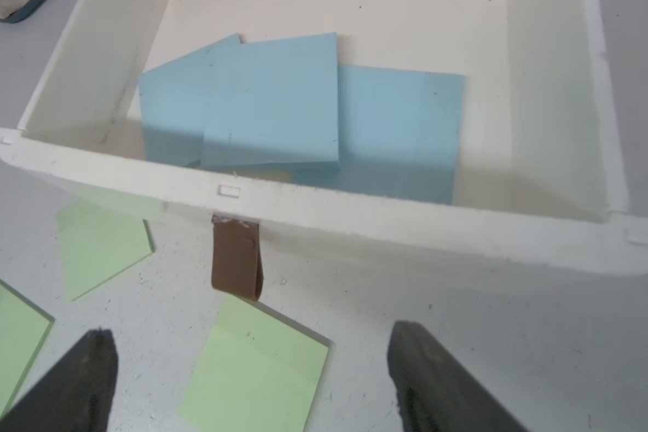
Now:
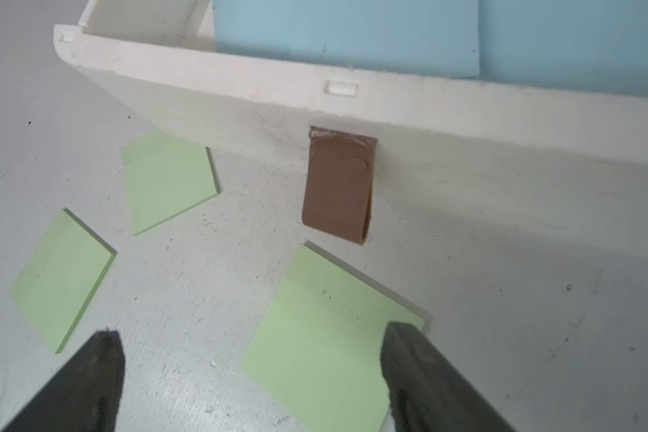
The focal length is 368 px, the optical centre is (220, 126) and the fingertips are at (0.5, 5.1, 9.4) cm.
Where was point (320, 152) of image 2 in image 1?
[220, 233]
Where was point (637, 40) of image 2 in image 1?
[432, 131]
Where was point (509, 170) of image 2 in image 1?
[346, 240]
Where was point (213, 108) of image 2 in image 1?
[135, 199]
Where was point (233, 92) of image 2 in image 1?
[151, 193]
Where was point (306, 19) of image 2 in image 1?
[216, 109]
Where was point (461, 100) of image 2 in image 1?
[305, 201]
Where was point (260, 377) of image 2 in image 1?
[197, 421]
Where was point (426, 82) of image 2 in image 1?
[283, 187]
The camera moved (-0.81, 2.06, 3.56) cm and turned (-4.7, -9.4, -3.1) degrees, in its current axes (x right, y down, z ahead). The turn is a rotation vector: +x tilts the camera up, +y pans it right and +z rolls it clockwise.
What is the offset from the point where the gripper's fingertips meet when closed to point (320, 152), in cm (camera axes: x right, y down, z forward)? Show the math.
Same point in image 1: (220, 233)
Lens distortion: small, but non-square pixels can throw off triangulation
Depth: about 11.4 cm
Right of the camera = (x - centre x) * depth / focal length = (320 - 220) * 11.4 / 368 = 3.1 cm
Down from the camera = (y - centre y) * depth / focal length = (152 - 126) * 11.4 / 368 = 0.8 cm
From the fingertips = (right, down, depth) - fingertips = (3.1, 0.8, 11.4) - (0.5, 5.1, 9.4) = (2.6, -4.3, 2.0) cm
Would the fingertips close on that exact spot? no
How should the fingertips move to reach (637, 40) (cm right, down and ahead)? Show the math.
Same point in image 1: (432, 131)
Lens distortion: small
With the camera's turn undone = (432, 131) rotated by (4.7, 9.4, 3.1) degrees = (522, 114)
Parallax in x = 522 - 637 = -115 px
Pixels from centre = 522 - 220 = 302 px
Depth = (focal length * move right - pixels from centre * move ahead) / parallax = (368 * (-0.81) - 302 * 3.56) / (-115) = (-298.08 - 1075.12) / (-115) = -1373.2 / (-115) = 11.9 cm
Right of the camera = (x - centre x) * depth / focal length = (637 - 220) * 11.9 / 368 = 13.5 cm
Down from the camera = (y - centre y) * depth / focal length = (40 - 126) * 11.9 / 368 = -2.8 cm
From the fingertips = (right, down, depth) - fingertips = (13.5, -2.8, 11.9) - (0.5, 5.1, 9.4) = (13.0, -7.9, 2.5) cm
Would the fingertips close on that exact spot? no
